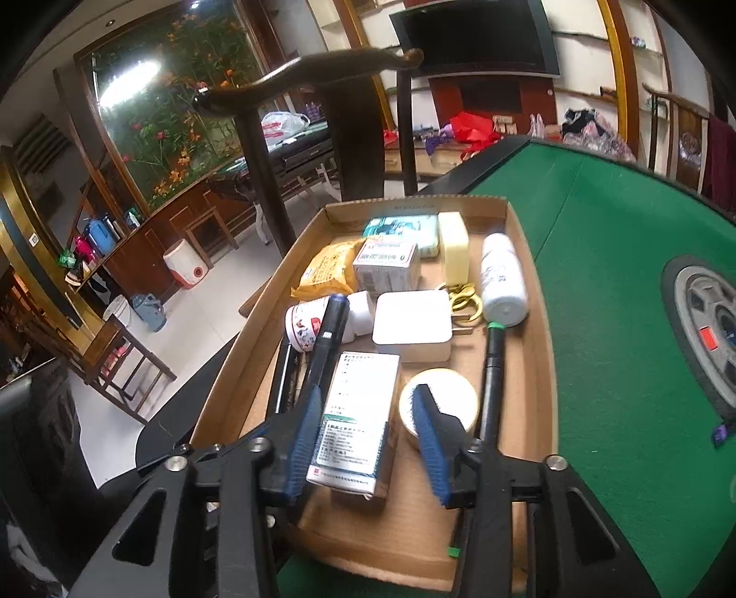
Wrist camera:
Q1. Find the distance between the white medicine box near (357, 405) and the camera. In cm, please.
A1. 14.0

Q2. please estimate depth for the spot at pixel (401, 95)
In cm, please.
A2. 43.4

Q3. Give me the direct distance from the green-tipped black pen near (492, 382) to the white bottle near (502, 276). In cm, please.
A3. 7.4

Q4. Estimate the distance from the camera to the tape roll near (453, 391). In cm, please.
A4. 13.4

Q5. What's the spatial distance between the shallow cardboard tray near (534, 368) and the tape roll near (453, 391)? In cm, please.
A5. 6.0

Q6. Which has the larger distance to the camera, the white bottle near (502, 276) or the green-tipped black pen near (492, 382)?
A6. white bottle

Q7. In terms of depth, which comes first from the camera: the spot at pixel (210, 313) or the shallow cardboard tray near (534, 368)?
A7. shallow cardboard tray near (534, 368)

